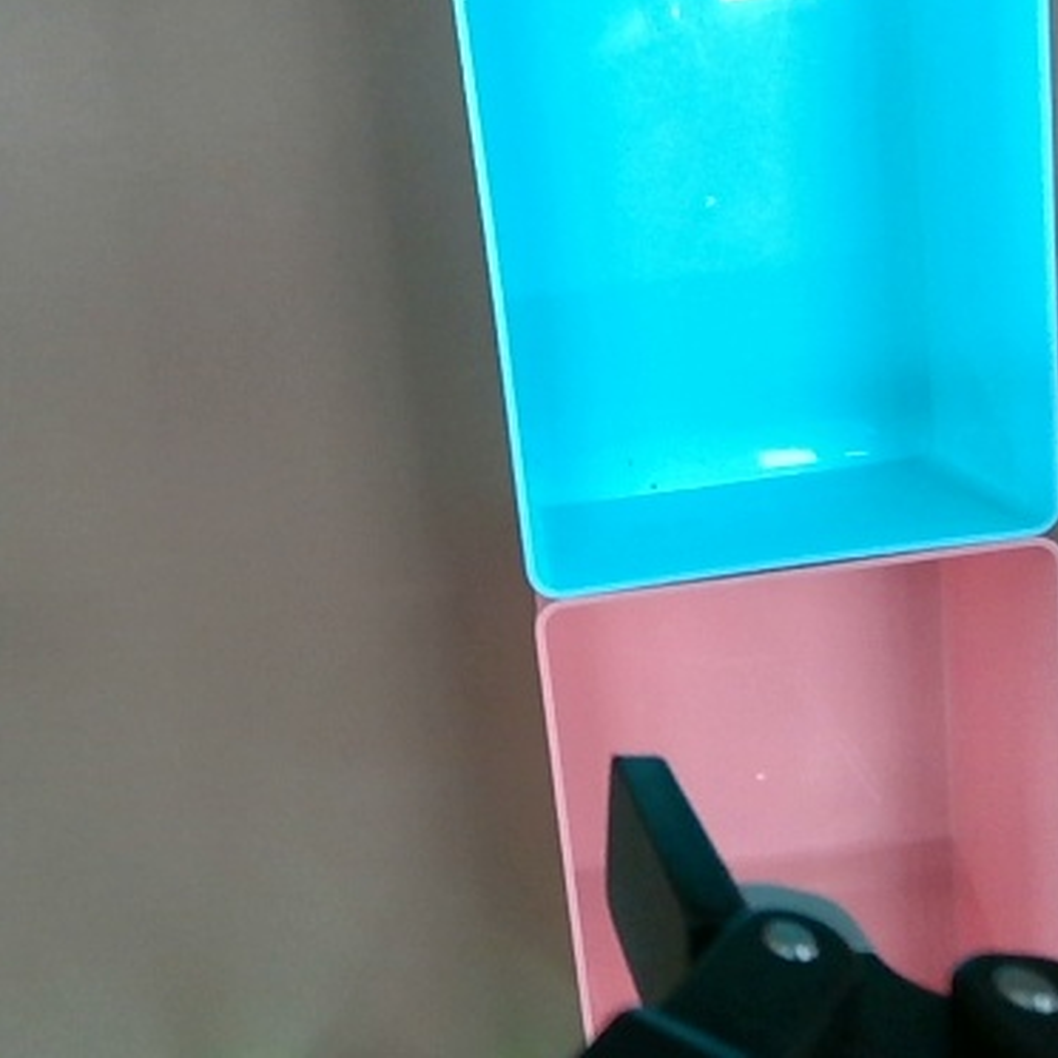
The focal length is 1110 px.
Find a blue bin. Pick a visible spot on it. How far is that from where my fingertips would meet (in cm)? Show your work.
Where the fingertips would meet: pixel (295, 780), depth ≈ 16.4 cm
Blue bin: pixel (755, 35), depth ≈ 53.3 cm
Forward = object depth - fingertip depth = 53.3 - 16.4 = 36.9 cm
Right of the fingertips ≈ 19.9 cm
Down from the fingertips ≈ -22.7 cm
Straight-line distance = √(forward² + right² + down²) = √(36.9² + 19.9² + (-22.7)²) = 47.7 cm
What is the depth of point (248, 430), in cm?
57.3
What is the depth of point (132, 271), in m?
0.561
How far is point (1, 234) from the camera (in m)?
0.559
